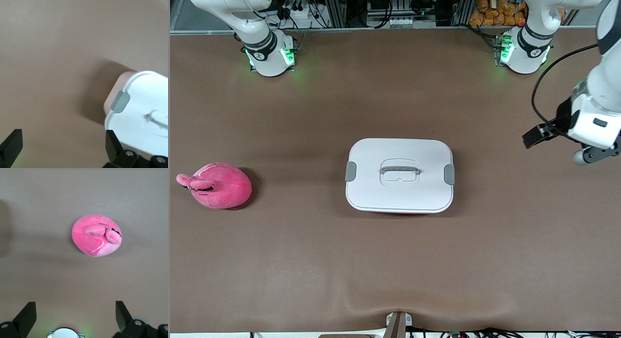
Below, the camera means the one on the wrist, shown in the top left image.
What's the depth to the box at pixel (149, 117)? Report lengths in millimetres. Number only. 445
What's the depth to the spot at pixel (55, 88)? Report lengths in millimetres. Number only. 550
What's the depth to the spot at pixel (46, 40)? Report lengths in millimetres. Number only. 504
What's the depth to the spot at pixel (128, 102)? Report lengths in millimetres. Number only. 428
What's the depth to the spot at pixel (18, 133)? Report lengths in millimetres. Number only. 136
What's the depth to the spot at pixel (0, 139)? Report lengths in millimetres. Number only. 591
